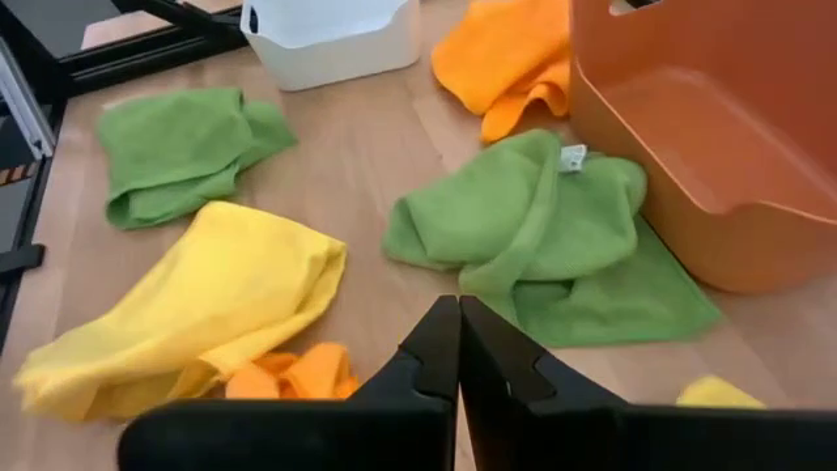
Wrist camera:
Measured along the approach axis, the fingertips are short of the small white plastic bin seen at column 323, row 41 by 39.0 cm.
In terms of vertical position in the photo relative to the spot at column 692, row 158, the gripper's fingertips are further down.
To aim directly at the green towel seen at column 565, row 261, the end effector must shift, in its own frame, down.
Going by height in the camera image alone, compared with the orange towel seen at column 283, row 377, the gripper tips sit higher.
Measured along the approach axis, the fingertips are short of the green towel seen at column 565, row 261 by 16.8 cm.
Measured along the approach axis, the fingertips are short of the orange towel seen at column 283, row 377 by 11.8 cm.
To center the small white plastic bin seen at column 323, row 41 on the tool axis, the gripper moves 11.3 cm left and 9.2 cm up.
